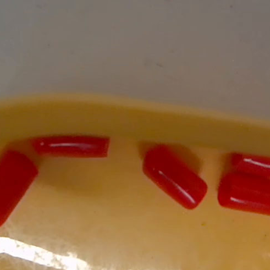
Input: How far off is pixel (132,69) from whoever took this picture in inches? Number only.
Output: 4.8
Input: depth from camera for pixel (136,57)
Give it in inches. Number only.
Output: 4.8
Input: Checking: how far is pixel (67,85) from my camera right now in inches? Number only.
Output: 4.8
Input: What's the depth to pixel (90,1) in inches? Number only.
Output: 4.5
